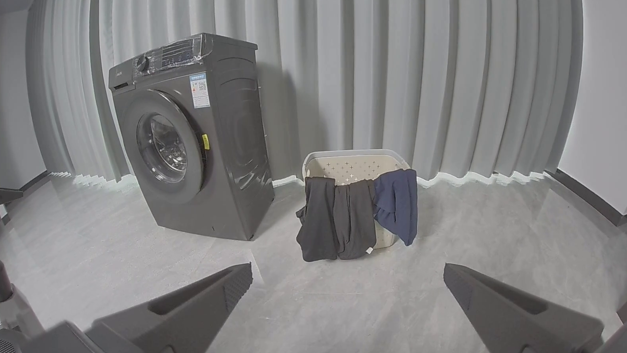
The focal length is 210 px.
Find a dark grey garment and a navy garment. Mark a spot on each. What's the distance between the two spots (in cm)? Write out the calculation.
Dark grey garment: at (352, 210), depth ≈ 64.5 cm
Navy garment: at (394, 187), depth ≈ 64.2 cm
Gap in the image plane ≈ 15.3 cm
Depth gap = 64.5 − 64.2 = 0.3 cm
Straight-line distance = √(gap in the image plane² + depth gap²) = √(15.3² + 0.3²) = 15.3 cm
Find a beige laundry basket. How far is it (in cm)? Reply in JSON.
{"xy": [344, 166], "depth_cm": 89.6}
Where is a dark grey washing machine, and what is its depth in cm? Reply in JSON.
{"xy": [186, 98], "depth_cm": 57.0}
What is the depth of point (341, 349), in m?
0.455
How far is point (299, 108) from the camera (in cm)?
109.0
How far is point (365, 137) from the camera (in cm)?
117.7
